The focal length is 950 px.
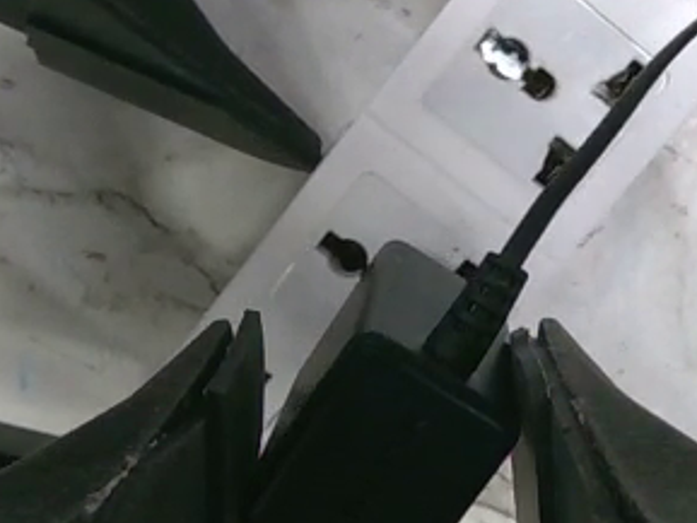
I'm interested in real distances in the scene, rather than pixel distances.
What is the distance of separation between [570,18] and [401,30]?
0.045 m

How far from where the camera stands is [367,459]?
0.405 ft

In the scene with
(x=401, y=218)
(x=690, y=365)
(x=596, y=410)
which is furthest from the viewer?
(x=690, y=365)

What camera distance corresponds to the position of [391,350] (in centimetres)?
12.1

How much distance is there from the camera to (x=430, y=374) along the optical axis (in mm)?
121

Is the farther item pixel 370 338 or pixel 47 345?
pixel 47 345

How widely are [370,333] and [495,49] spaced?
0.075 m

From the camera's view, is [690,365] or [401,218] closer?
[401,218]

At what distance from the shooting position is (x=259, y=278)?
0.624 ft

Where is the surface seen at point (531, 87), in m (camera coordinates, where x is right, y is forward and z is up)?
(0.035, 0.175, 0.033)

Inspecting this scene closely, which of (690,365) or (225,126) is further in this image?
(690,365)

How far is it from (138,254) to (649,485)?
16.4cm

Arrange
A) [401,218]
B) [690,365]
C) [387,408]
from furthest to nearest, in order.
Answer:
[690,365], [401,218], [387,408]

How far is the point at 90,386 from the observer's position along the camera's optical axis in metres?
0.236

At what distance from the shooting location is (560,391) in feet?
0.357

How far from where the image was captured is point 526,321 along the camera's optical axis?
0.711ft

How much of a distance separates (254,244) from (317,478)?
103 mm

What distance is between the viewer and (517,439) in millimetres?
134

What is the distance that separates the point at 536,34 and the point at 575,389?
85 millimetres

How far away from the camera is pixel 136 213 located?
0.731 ft

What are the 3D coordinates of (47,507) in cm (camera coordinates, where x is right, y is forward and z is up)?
(-2.5, 8.1, -2.0)

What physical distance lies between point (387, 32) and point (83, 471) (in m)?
0.138

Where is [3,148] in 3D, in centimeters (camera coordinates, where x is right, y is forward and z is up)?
(-7.9, 22.3, 2.6)
